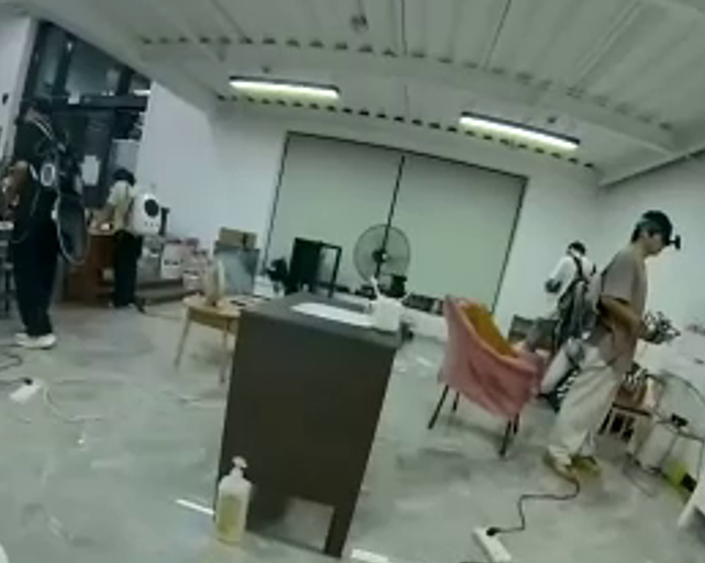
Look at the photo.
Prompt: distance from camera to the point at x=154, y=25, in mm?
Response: Approximately 3758 mm

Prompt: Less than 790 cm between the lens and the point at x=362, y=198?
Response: Yep

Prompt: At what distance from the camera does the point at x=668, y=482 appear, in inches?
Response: Approximately 94.0 in

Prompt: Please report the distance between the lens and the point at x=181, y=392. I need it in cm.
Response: Approximately 227.4 cm

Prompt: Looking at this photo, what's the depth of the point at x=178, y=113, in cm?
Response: Approximately 523.9 cm

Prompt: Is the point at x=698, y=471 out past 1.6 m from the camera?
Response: Yep

